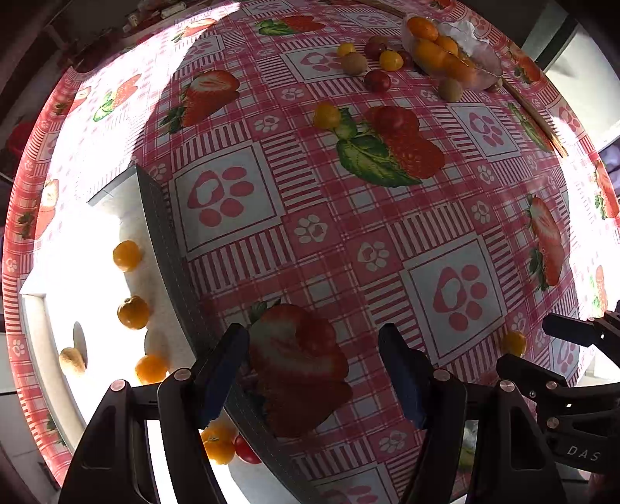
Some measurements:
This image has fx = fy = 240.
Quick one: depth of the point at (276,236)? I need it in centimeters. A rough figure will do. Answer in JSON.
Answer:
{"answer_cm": 14}
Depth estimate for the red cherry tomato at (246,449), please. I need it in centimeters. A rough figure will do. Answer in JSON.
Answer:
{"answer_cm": 10}
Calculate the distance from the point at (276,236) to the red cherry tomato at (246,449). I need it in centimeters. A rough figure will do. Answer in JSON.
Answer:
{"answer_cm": 13}
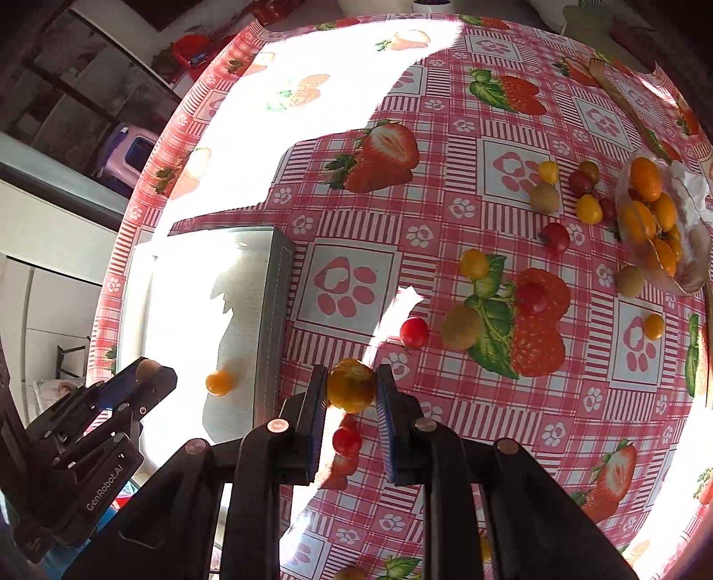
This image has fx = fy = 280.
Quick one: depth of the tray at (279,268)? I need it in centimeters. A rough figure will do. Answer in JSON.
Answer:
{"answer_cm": 19}
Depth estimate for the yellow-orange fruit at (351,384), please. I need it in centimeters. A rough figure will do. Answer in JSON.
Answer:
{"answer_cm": 11}
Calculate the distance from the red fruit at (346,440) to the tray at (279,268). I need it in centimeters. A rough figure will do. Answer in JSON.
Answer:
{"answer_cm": 13}
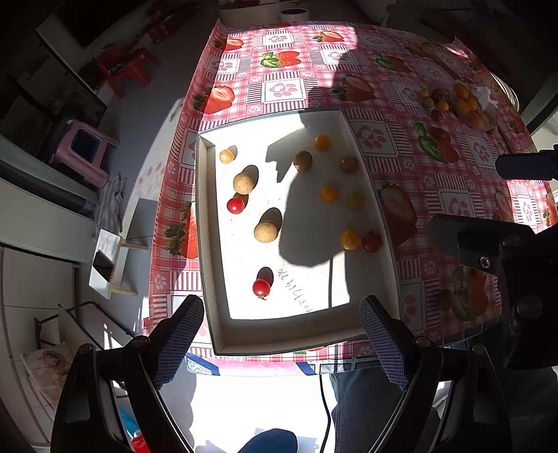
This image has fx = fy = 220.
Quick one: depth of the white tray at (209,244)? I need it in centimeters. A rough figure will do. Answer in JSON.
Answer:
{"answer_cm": 26}
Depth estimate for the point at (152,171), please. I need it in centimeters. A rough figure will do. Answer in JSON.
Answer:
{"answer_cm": 97}
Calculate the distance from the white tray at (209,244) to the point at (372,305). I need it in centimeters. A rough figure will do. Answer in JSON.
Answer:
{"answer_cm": 21}
